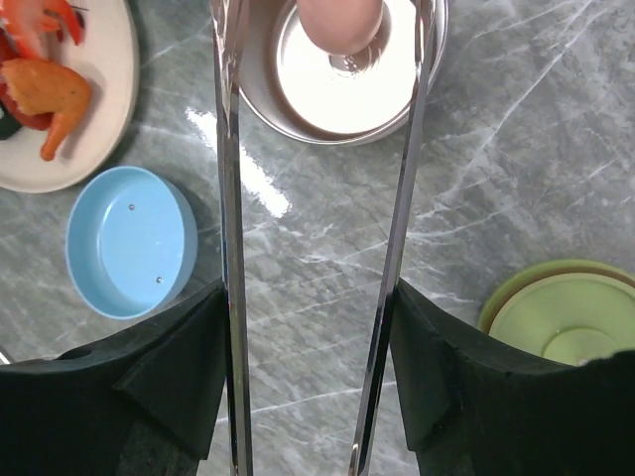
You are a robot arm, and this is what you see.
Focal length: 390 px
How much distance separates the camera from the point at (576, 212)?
24 cm
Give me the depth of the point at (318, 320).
30 cm
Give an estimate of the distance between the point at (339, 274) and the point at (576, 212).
16 cm
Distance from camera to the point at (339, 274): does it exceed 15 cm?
yes
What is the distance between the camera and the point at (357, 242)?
28 cm
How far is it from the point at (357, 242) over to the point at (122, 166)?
18 cm
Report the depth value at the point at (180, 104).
29 cm
